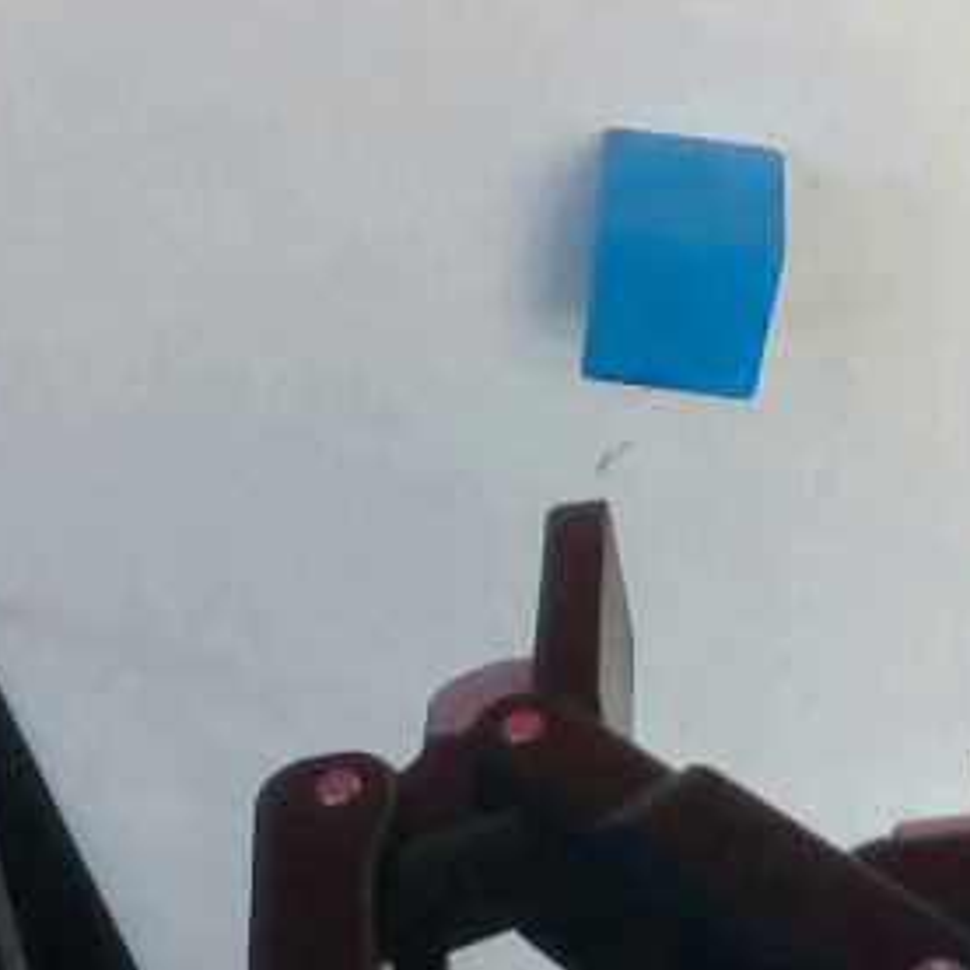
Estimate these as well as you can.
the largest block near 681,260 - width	50mm.
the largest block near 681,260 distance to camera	555mm.
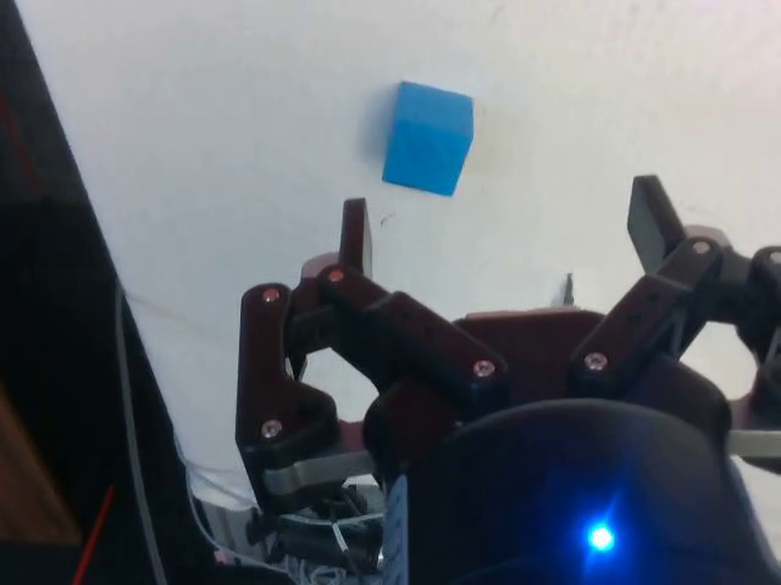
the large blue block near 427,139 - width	49mm.
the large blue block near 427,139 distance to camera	457mm.
